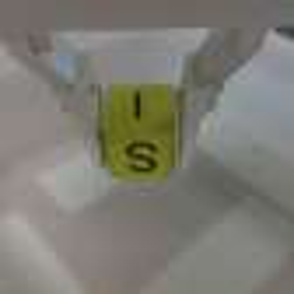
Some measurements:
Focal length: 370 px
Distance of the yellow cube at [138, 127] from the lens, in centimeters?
16.4
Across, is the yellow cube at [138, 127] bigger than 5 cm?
no
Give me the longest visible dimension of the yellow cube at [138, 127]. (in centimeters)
4.5
